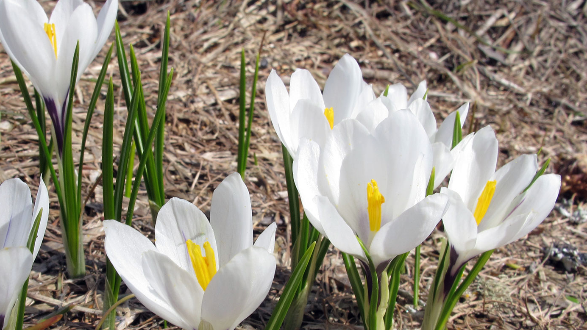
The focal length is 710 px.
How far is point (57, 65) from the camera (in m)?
0.222
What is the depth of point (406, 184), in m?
0.189
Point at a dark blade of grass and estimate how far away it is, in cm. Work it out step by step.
Location: (69, 163)
Edges: (73, 251), (78, 41)
Size in pixels = √((78 - 73)² + (251 - 41)²) = 210 px
Actual size ≈ 7.0 cm
Distance from the camera = focal length × actual size / size in pixels = 710 × 7.0 / 210 = 23.7 cm
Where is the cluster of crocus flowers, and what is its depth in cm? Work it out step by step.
Location: (396, 184)
Edges: (266, 87), (488, 250)
Size in pixels = √((488 - 266)² + (250 - 87)²) = 275 px
Actual size ≈ 7.8 cm
Distance from the camera = focal length × actual size / size in pixels = 710 × 7.8 / 275 = 20.1 cm
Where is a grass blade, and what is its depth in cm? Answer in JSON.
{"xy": [274, 325], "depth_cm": 18.1}
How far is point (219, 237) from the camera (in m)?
0.186
